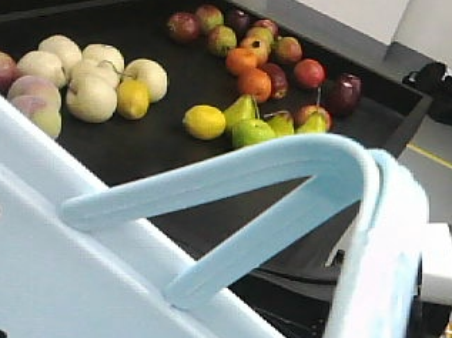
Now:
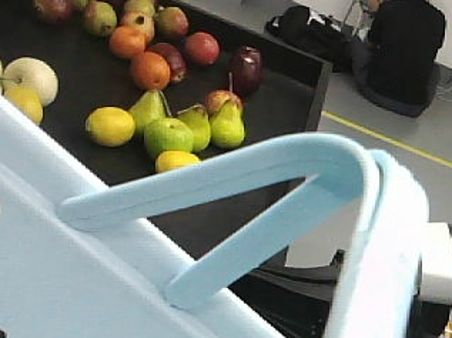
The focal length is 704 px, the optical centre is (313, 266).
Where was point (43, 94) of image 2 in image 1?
[152, 92]
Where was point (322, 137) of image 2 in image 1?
moved
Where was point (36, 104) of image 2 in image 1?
[143, 95]
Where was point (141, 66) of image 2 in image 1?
[246, 79]
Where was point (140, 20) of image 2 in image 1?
[256, 44]
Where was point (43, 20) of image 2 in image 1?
[174, 38]
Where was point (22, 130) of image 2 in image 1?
moved
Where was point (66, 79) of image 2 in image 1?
[180, 85]
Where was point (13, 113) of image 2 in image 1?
moved
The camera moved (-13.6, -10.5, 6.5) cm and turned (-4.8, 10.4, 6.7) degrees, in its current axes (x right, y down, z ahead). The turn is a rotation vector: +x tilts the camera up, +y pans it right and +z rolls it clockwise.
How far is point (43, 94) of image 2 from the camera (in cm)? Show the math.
Same point in image 1: (152, 92)
Lens distortion: small
Corrected for the turn = (152, 92) rotated by (4.8, -10.4, -6.7) degrees = (-21, 44)
Disparity in x = -21 - 43 = -64 px
Pixels from centre = -21 - 313 = -334 px
Depth = (focal length × move right - pixels from centre × move ahead) / disparity = (704 × (-13.6) - (-334) × 6.5) / (-64) = (-9574.4 - (-2171)) / (-64) = -7403.4 / (-64) = 115.7 cm
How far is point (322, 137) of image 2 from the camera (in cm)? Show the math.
Same point in image 1: it moved, so can't triangulate
Depth ≈ 16.5 cm
